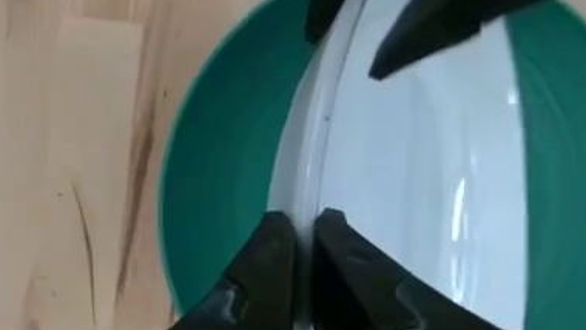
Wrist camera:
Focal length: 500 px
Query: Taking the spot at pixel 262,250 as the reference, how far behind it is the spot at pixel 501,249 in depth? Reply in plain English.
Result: Compared with the spot at pixel 262,250, the spot at pixel 501,249 is farther from the lens by 12.3 centimeters.
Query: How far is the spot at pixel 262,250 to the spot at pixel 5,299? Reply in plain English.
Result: The distance of the spot at pixel 262,250 from the spot at pixel 5,299 is about 23.9 centimeters.
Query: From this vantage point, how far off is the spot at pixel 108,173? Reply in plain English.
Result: In camera coordinates, the spot at pixel 108,173 has a depth of 26.3 centimeters.
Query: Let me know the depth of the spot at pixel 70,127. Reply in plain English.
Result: The spot at pixel 70,127 sits 25.8 centimeters from the camera.
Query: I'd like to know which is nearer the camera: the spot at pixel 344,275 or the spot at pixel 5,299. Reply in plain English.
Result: Between the spot at pixel 5,299 and the spot at pixel 344,275, the nearer to the camera turns out to be the spot at pixel 344,275.
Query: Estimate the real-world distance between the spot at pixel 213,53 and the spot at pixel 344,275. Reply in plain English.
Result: The vector from the spot at pixel 213,53 to the spot at pixel 344,275 has a length of 19.9 centimeters.
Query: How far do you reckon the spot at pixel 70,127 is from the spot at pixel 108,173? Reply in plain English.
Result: The spot at pixel 70,127 and the spot at pixel 108,173 are 3.2 centimeters apart.
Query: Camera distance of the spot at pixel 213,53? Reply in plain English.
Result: Looking through the camera, the spot at pixel 213,53 is about 25.4 centimeters away.
